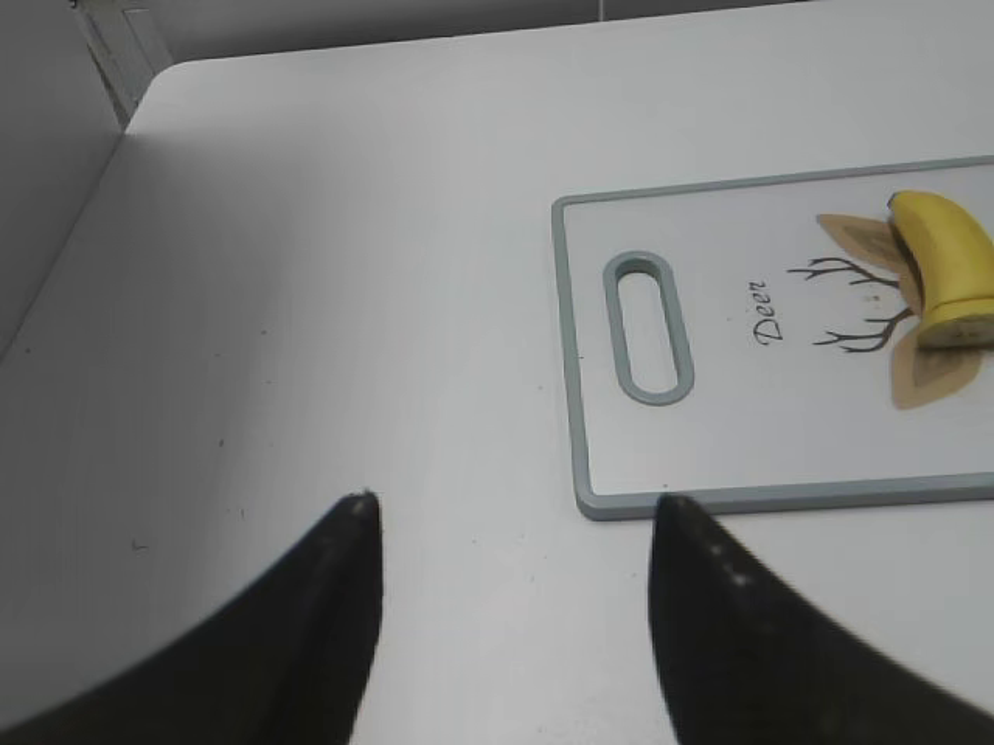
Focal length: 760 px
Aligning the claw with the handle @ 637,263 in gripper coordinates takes 76mm to the right and 37mm down.
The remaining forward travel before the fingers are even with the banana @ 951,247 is 293mm.
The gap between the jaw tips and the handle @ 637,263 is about 350mm.
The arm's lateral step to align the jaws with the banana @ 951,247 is 229mm to the right.
